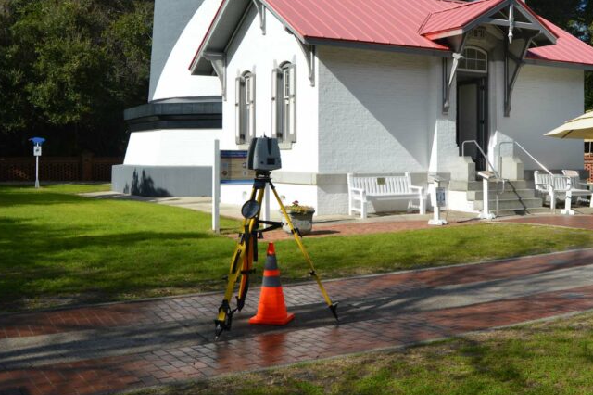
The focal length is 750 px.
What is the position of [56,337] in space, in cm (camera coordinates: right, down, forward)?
(-213, 124, 698)

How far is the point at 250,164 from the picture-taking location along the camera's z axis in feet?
22.7

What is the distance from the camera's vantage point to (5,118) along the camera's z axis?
38165 mm

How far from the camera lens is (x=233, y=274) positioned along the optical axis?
6633 mm

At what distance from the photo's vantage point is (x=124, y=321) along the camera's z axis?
755cm

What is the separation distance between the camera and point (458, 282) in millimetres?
9120

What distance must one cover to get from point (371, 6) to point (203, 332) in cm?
1330

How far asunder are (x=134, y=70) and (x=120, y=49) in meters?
1.77

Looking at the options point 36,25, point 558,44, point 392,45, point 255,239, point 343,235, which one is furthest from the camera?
point 36,25

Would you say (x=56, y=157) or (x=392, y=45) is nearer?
(x=392, y=45)

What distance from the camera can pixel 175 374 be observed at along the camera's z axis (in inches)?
225

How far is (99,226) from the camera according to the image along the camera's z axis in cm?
1546

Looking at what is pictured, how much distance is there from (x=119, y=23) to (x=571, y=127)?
29.2 metres

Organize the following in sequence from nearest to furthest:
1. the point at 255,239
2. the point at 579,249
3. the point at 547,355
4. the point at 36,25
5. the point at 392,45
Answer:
the point at 547,355, the point at 255,239, the point at 579,249, the point at 392,45, the point at 36,25

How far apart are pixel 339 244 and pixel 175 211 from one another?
7.72 meters

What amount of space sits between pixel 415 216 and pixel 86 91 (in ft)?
85.1

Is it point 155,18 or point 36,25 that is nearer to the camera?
point 155,18

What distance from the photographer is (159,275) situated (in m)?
9.76

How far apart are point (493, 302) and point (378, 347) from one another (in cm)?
219

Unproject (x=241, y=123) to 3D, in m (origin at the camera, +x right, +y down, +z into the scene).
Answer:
(-1.53, -2.07, 20.95)

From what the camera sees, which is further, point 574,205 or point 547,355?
point 574,205

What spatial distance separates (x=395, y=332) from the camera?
265 inches

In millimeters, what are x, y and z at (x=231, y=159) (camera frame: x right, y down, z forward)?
(-1310, -766, 15224)
